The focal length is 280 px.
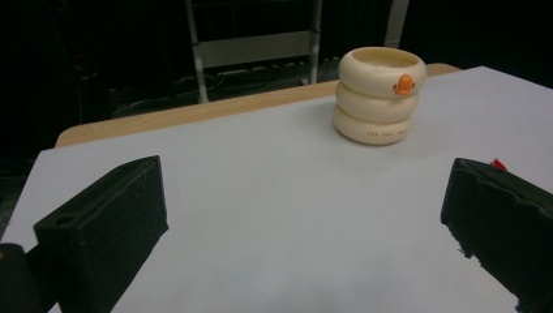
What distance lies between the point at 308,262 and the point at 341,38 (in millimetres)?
2530

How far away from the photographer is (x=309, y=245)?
0.816ft

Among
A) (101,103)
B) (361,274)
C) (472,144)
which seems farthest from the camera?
(101,103)

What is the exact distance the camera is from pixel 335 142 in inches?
14.78

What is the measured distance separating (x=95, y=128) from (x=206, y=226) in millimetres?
306

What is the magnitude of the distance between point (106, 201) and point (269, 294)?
0.180 m

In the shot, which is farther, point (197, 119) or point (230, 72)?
point (230, 72)

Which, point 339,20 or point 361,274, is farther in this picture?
point 339,20

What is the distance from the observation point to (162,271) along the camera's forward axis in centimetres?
22.9

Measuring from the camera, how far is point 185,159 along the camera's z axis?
34.9 centimetres

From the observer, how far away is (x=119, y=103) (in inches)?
73.75

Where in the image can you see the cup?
(380,95)

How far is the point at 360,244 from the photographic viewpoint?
24.9 cm

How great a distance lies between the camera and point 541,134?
1.268 feet

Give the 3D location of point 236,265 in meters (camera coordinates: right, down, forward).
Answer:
(-0.033, 0.090, 0.234)

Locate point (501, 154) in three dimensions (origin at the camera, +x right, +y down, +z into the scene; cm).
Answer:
(28.2, -0.3, 35.2)

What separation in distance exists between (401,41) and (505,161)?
136.0 centimetres

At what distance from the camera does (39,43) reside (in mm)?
1038
